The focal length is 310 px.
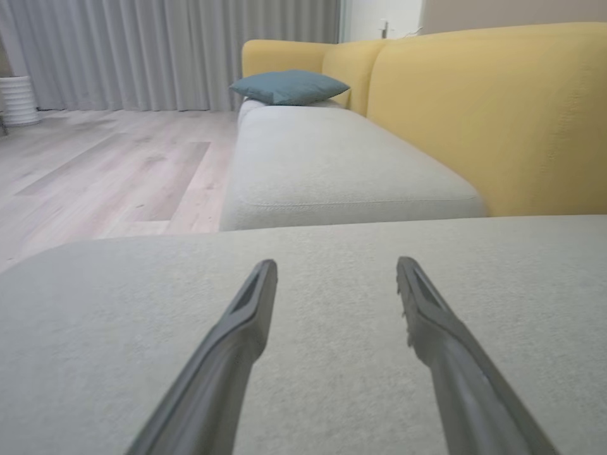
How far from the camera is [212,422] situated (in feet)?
0.189

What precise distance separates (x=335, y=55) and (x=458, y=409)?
2.404 meters

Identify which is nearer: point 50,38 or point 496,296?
point 496,296

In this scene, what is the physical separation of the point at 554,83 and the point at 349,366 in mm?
640

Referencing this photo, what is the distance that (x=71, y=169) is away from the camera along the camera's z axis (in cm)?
173.5

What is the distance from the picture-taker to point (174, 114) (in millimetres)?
3206

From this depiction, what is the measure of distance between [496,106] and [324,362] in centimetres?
70.9

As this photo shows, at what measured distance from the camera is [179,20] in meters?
3.109

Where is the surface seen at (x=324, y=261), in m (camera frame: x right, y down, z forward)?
(0.023, 0.037, 0.335)

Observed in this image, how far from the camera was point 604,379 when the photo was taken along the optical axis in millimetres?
191

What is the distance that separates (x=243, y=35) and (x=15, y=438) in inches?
145.62

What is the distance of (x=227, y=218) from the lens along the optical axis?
0.612 metres

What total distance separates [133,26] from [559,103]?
3.689 m

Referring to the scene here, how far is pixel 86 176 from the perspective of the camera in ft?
5.381

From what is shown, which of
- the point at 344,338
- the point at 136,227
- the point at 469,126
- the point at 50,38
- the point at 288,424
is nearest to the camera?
the point at 288,424

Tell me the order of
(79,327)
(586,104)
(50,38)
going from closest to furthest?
(79,327), (586,104), (50,38)

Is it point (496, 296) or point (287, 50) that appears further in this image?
point (287, 50)

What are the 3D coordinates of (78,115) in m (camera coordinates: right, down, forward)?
(-2.113, -1.048, 3.098)

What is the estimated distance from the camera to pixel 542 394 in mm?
186

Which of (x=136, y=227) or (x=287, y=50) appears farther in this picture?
(x=287, y=50)

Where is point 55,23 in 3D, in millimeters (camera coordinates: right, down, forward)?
(-2276, -1885, 3011)

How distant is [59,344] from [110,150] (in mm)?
2183

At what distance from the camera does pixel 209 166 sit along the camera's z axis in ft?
5.980
